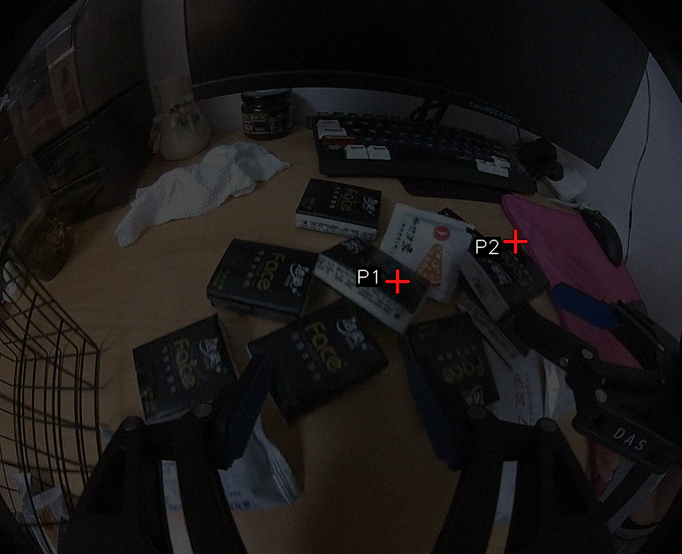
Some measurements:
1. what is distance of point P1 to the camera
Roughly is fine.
149 mm
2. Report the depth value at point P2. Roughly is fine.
165 mm
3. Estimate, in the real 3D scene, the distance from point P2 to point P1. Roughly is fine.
108 mm
